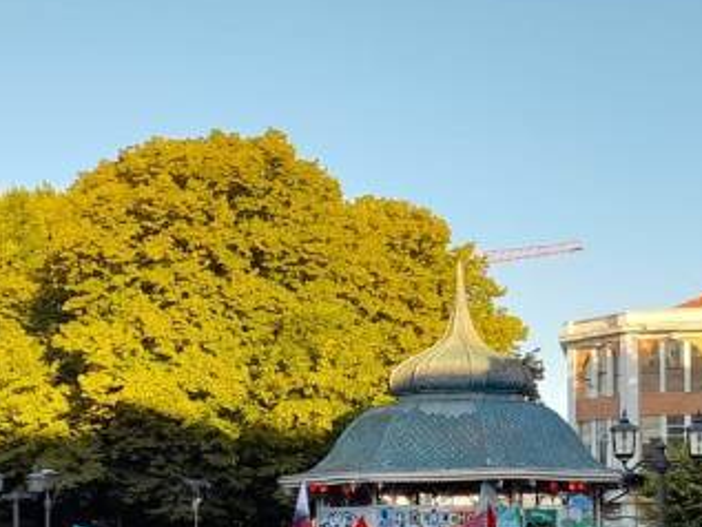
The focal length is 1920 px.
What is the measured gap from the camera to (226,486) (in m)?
58.7

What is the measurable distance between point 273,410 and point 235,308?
343 cm

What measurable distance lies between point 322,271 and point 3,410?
11.0 meters

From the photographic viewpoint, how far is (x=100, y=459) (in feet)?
191

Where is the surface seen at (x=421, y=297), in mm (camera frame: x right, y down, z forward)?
(2372, 1151, 64011)

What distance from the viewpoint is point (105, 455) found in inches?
2306

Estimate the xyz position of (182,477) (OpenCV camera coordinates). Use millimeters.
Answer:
(-5130, 6522, 58484)

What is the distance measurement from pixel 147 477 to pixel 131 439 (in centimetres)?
128

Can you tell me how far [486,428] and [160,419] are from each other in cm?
1332

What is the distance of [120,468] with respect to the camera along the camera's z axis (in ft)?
193

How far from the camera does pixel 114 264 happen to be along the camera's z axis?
60.8m

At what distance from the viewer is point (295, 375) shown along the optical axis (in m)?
60.8

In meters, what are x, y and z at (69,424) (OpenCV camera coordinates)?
(-8.75, 5.01, 59.85)

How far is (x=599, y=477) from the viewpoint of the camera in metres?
49.3

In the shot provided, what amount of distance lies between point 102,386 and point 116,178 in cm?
715

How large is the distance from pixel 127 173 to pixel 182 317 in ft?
17.0

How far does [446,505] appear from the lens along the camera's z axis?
4881cm

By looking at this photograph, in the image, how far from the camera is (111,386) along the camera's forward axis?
5937 cm
